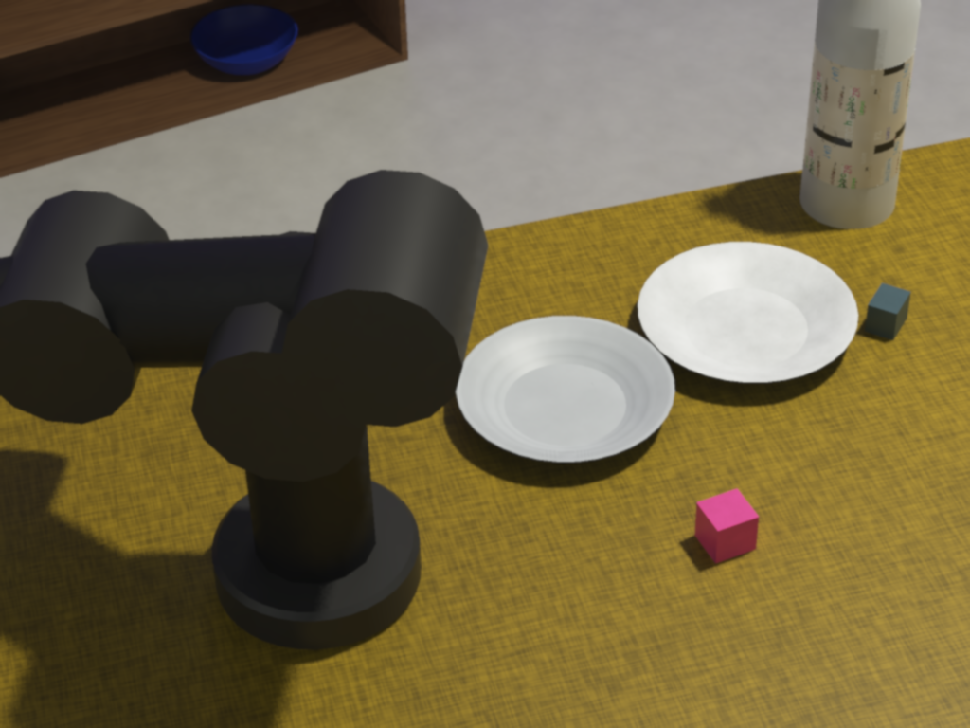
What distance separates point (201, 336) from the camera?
132.7 cm

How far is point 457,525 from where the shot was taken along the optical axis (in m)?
1.496

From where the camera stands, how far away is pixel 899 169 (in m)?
1.730

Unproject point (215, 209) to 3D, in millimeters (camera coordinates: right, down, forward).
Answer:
(-342, -195, 2774)

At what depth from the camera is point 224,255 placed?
4.338 ft

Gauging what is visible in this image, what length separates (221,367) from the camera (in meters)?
1.271

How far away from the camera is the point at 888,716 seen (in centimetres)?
136.3

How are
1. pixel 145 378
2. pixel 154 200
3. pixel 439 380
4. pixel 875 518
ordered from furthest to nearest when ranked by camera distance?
pixel 154 200 > pixel 145 378 > pixel 875 518 > pixel 439 380

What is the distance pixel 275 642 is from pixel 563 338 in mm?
347

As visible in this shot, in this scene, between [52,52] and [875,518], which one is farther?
[52,52]

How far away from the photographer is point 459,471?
5.039ft

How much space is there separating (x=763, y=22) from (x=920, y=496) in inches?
65.90

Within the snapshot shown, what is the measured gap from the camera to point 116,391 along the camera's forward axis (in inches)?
54.82

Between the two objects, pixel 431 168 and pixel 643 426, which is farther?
pixel 431 168

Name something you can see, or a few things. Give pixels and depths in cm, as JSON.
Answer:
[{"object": "plate", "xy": [565, 389], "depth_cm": 159.3}]

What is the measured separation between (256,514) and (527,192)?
1.443 m

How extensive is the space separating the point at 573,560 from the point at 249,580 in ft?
0.719

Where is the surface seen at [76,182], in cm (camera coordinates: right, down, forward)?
(-52.8, -23.4, 282.4)
